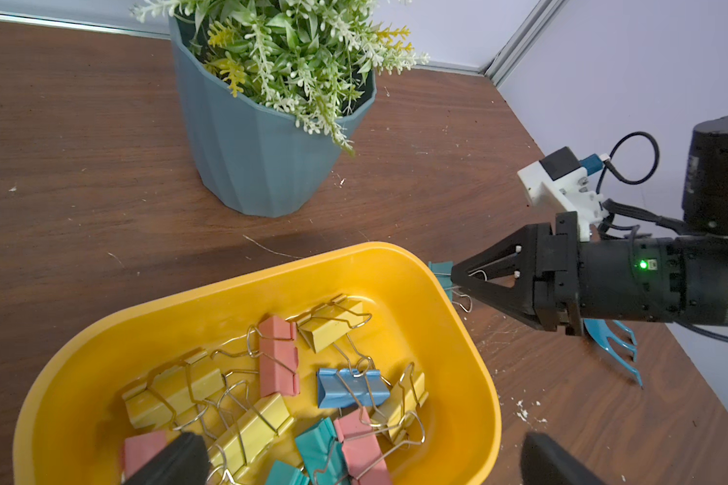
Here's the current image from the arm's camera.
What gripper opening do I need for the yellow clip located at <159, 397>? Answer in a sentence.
It measures about 30 millimetres.
